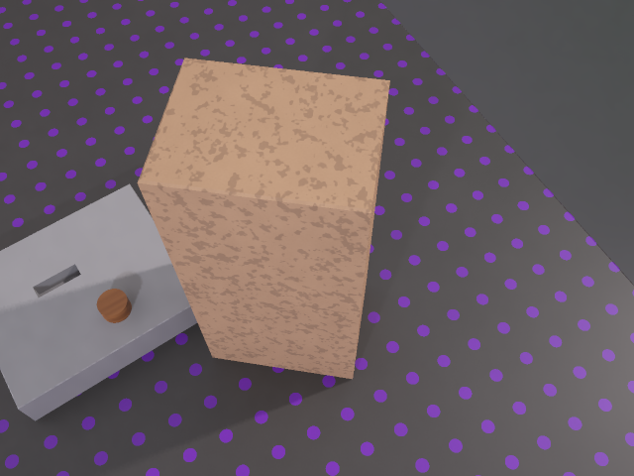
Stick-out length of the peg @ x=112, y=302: 8 mm
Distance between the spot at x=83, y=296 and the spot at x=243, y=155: 164 mm
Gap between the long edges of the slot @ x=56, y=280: 8 mm
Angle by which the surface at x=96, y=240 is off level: 0°
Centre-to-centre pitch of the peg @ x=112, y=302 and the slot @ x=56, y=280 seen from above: 37 mm
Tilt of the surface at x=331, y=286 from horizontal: 90°
